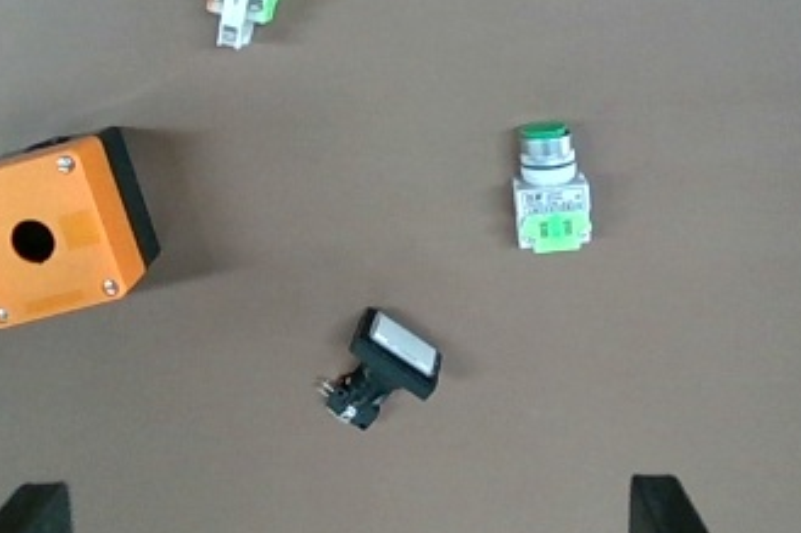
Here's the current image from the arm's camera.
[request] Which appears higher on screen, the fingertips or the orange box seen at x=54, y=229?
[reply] the orange box seen at x=54, y=229
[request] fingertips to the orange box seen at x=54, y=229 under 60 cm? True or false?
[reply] true
